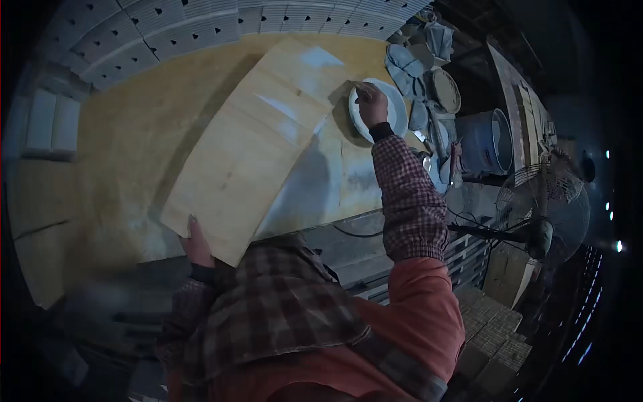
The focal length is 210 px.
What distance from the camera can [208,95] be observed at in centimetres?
45.0

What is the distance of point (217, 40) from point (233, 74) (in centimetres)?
12.3

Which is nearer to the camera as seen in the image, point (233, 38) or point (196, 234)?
point (196, 234)

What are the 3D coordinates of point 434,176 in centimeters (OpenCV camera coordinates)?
(43.8, -6.3, 65.8)

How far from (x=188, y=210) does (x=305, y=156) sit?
1.045 feet

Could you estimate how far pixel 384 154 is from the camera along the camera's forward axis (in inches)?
14.23

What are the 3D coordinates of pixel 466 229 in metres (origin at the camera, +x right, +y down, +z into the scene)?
(1.179, 0.275, 1.251)

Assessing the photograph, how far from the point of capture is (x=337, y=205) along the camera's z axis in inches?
22.47

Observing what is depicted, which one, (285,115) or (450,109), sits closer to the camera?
(285,115)

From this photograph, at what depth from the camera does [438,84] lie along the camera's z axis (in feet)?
1.905

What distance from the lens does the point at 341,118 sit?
560 mm

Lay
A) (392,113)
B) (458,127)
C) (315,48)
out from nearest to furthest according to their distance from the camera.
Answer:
(315,48) < (392,113) < (458,127)

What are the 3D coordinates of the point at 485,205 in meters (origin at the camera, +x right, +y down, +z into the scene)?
(1.855, 0.125, 1.648)

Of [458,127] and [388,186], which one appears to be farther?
[458,127]

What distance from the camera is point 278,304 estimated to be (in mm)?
245

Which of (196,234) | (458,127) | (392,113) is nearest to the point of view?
(196,234)

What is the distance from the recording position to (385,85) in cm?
52.1

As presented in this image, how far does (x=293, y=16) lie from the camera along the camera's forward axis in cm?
40.9

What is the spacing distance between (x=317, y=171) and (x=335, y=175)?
0.052 m

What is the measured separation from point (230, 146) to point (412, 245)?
35.3 cm

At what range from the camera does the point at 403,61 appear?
1.870ft

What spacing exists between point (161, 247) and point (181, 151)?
0.882 ft

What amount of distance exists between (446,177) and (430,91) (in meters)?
0.333
